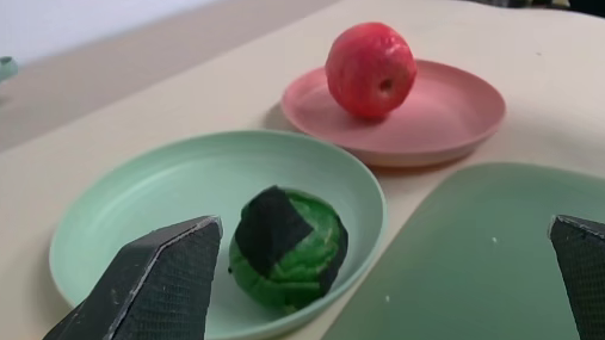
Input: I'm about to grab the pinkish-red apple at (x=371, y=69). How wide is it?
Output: 7.5 cm or so.
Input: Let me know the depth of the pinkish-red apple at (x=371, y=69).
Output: Maybe 37.2 cm.
